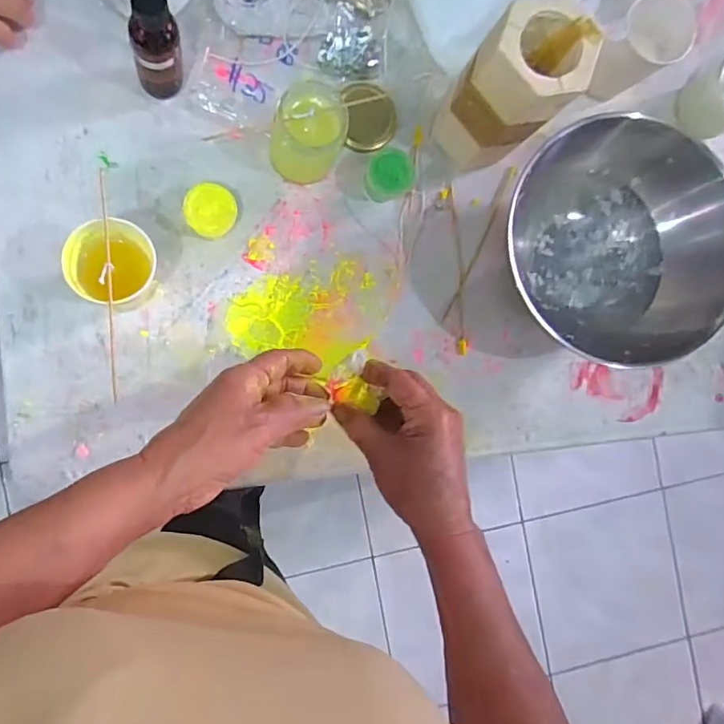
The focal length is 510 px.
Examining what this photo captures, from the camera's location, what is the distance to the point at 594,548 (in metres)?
1.468

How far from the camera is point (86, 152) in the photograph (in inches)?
18.93

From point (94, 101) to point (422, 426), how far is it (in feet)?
1.471

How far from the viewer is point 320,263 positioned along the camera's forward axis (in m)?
0.544

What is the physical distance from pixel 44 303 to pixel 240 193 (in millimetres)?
225

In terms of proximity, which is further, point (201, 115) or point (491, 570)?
point (201, 115)

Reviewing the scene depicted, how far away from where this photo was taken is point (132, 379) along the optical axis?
483 millimetres

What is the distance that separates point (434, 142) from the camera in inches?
22.90

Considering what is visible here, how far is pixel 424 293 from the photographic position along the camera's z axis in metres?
0.575

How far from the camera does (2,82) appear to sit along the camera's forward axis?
17.84 inches

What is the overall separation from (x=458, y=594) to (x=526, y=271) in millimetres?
345

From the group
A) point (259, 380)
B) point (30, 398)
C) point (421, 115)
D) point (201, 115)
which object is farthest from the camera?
point (421, 115)

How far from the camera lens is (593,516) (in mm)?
1456

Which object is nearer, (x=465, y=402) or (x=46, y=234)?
(x=46, y=234)

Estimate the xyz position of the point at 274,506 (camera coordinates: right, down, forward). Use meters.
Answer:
(-0.227, 0.366, 1.270)

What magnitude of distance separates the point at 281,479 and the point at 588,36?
18.74 inches

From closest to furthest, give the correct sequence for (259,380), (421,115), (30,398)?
(259,380) < (30,398) < (421,115)

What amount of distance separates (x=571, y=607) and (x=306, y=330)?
1.333 m

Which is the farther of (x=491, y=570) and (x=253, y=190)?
(x=253, y=190)

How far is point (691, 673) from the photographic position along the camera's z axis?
1443 mm

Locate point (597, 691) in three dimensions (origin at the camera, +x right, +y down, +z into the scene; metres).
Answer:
(0.623, 0.892, 1.463)

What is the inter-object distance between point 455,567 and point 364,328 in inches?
10.73

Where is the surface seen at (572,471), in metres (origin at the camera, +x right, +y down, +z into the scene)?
(0.530, 0.286, 1.406)
